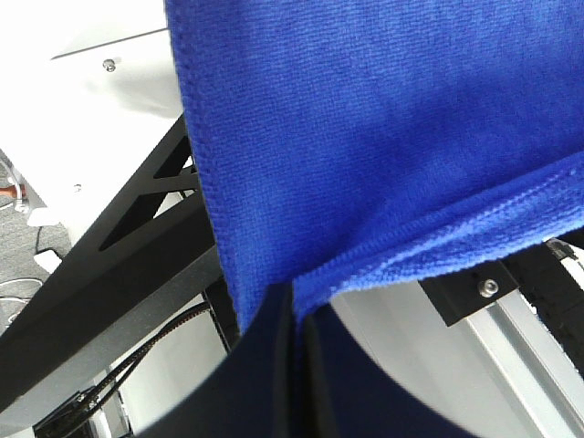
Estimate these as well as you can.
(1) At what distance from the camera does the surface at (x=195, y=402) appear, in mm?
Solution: Estimated at 67 mm.
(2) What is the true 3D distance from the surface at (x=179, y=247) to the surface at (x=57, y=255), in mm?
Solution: Somewhere around 1494 mm.
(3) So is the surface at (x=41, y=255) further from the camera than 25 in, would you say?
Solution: Yep
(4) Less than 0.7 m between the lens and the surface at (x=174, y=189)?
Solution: Yep
